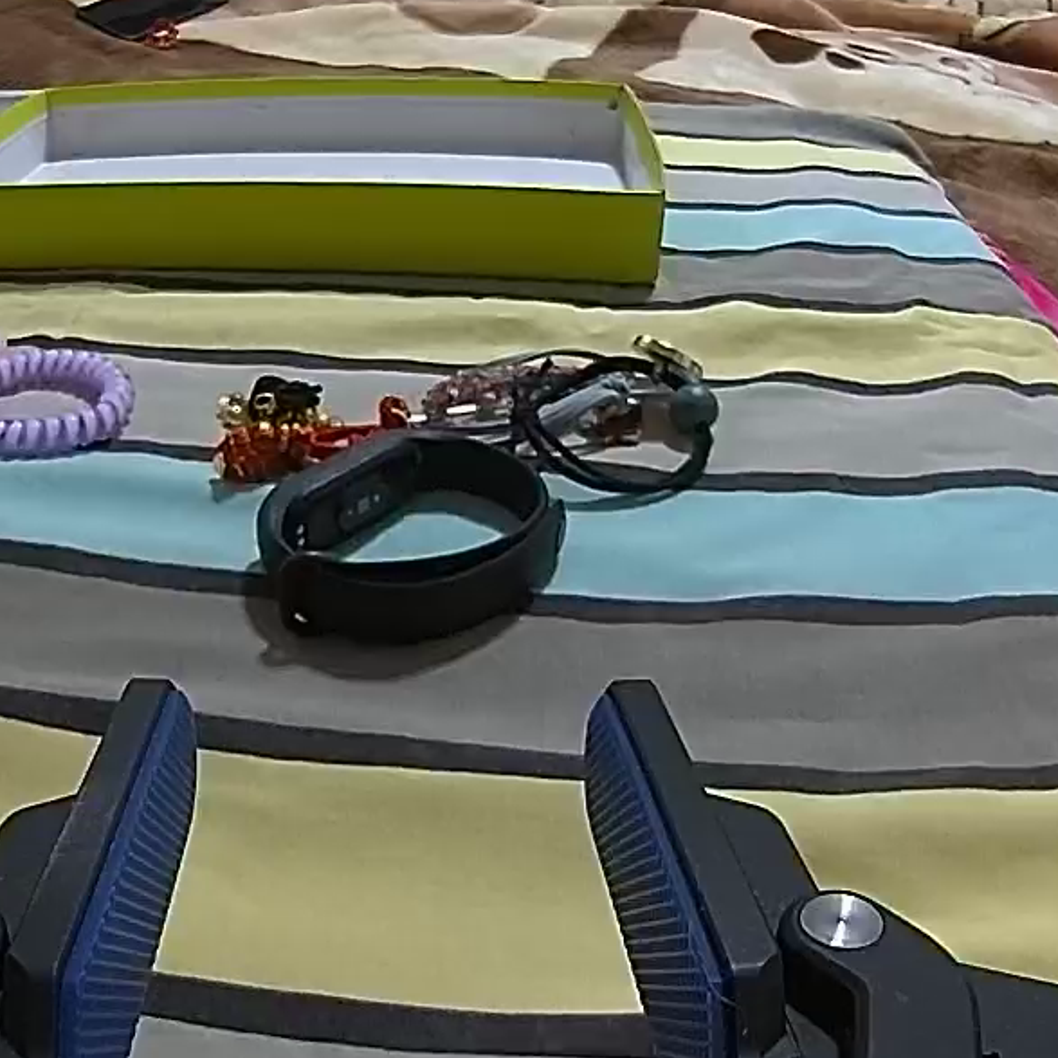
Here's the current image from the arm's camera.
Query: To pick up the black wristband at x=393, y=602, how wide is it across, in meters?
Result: 0.062 m
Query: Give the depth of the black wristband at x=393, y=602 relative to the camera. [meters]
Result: 0.214 m
